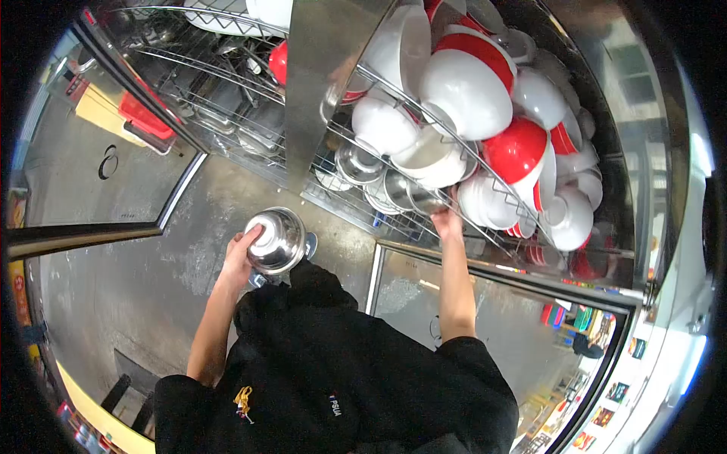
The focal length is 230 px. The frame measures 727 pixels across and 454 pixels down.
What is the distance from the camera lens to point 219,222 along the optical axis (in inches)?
47.94

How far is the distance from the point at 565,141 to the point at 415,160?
0.30m

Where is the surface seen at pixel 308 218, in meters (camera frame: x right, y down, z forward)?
(-0.363, -0.075, 1.482)

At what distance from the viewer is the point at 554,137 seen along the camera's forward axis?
0.809ft

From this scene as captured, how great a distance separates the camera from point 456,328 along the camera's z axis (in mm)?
412

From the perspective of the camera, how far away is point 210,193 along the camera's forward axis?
3.898 ft

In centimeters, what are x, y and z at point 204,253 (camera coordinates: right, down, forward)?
(-98.1, 14.6, 117.3)

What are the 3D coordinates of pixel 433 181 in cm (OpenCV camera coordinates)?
(12.2, -8.6, 39.3)

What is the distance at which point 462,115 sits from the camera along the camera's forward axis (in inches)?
8.18

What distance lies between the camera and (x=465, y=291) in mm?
463

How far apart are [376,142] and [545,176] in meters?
0.29

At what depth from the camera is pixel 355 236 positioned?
1.48 m

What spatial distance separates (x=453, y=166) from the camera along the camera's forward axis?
1.210 feet

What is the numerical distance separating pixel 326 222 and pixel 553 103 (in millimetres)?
1345

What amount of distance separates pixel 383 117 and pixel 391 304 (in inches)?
58.11

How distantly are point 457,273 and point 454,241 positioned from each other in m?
0.09

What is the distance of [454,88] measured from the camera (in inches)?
7.72
